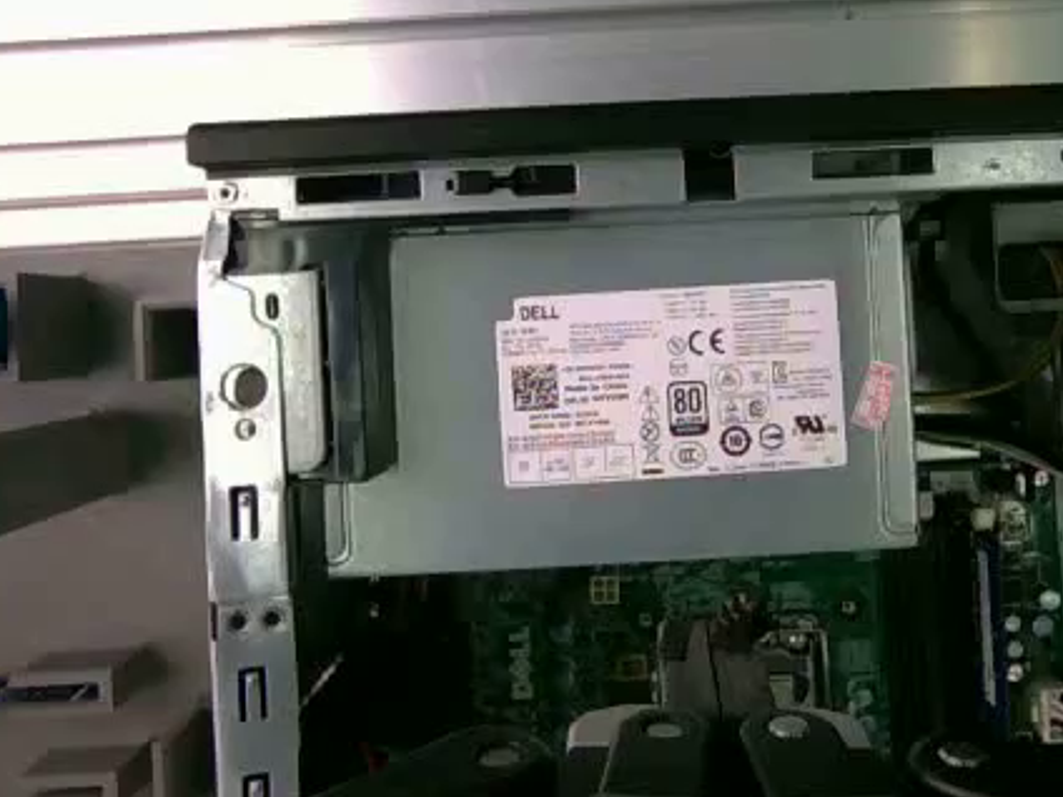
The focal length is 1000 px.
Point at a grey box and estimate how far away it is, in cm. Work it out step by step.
Position in the image: (439, 512)
Opposite edges: (607, 223), (626, 561)
Apparent span = √((626 − 607)² + (561 − 223)²) = 339 px
True span ≈ 7.6 cm
Depth = focal length × true span / apparent span = 1000 × 7.6 / 339 = 22.4 cm
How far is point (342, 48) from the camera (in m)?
0.382
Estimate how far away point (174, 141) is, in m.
0.380
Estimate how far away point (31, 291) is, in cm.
34.0
